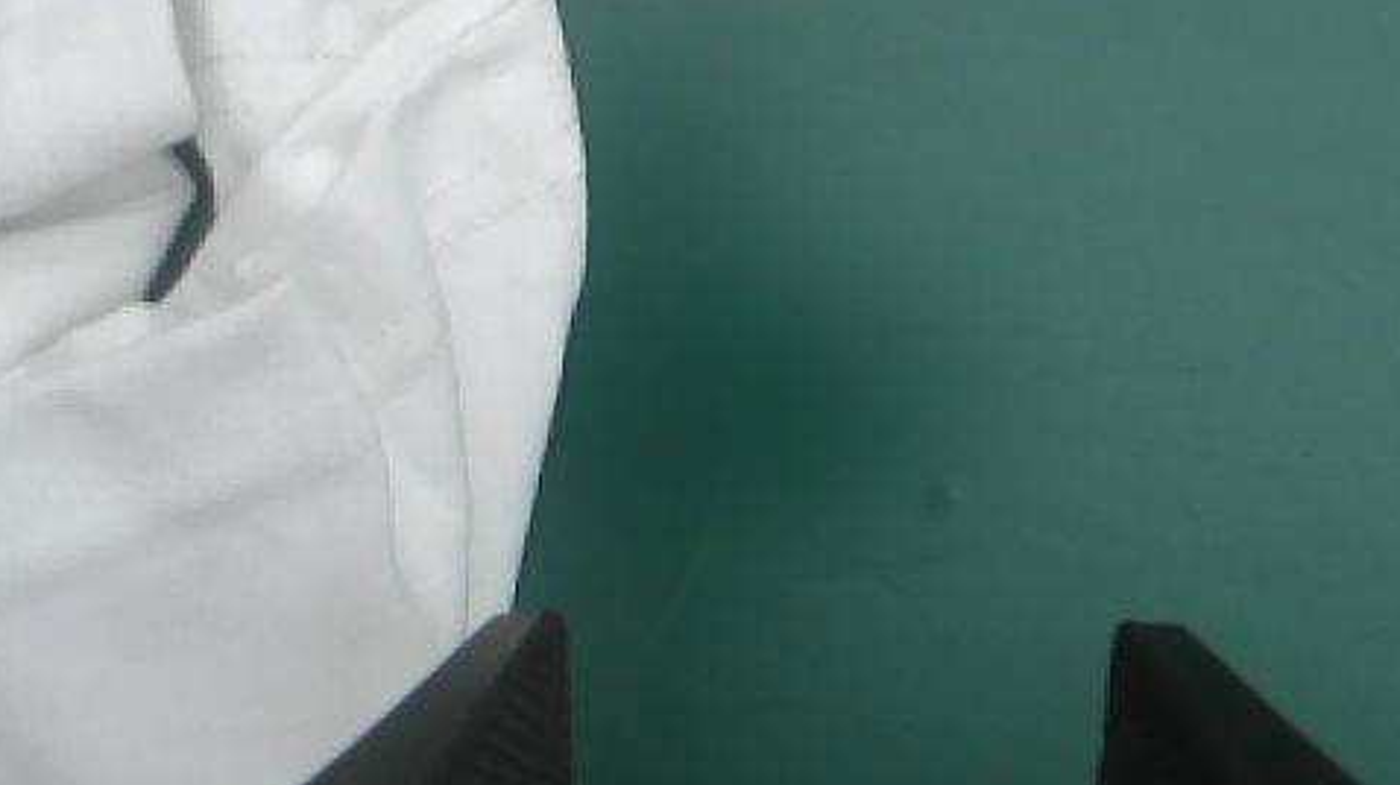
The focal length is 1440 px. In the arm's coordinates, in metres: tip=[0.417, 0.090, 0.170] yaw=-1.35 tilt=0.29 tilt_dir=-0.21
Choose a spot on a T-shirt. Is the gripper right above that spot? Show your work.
T-shirt: pixel (150, 379)
Spot straight below the gripper: (758, 514)
Error right in the image ≈ -0.076 m
Error up in the image ≈ 0.020 m
Image right, in the arm's axes = (cos(yaw), sin(yaw)) = (cos(-1.35), sin(-1.35)) = (0.219, -0.976)
Image up, in the arm's axes = (-sin(yaw), cos(yaw)) = (0.976, 0.219)
Move = error right × image right + error up × image up = -0.076 × (0.219, -0.976) + 0.020 × (0.976, 0.219) = (0.003, 0.079) m
New position = tip + move = (0.417, 0.090) + (0.003, 0.079) = (0.420, 0.169) m
Distance to move = √(0.003² + 0.079²) = 0.079 m
Lined up (within 0.02 m)? 0.079 ≥ 0.02, so no
